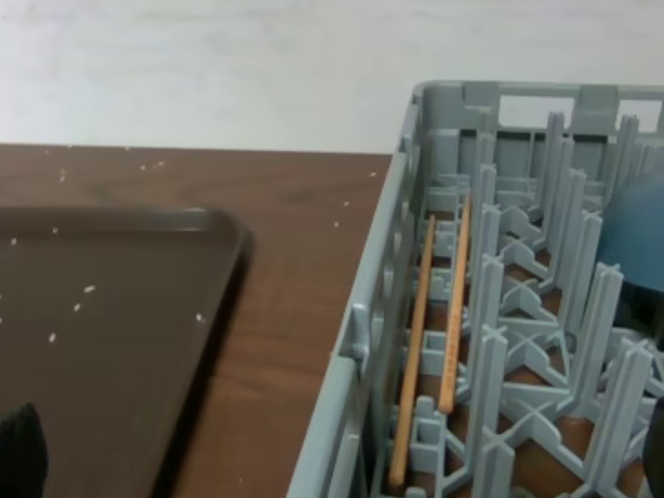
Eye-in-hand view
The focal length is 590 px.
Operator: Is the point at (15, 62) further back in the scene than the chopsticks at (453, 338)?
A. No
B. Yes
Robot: B
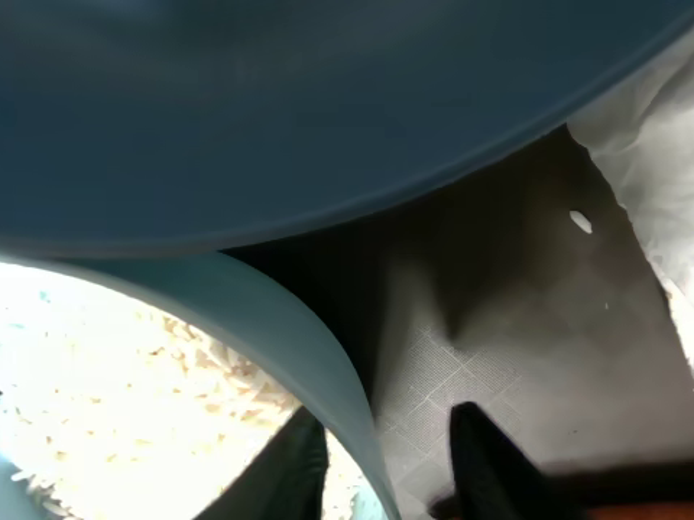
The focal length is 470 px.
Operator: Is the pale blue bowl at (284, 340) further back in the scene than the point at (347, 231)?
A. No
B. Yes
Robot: A
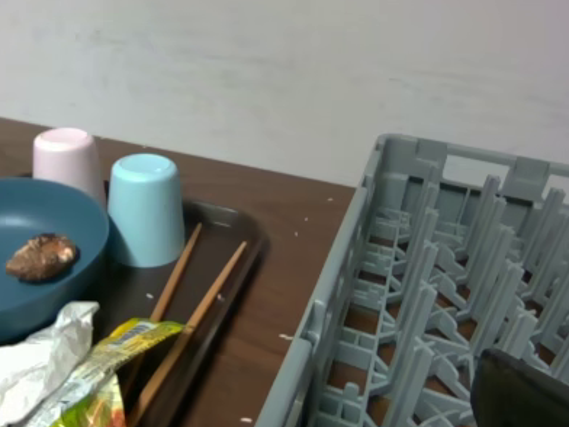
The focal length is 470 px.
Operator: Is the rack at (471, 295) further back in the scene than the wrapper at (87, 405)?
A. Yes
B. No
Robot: A
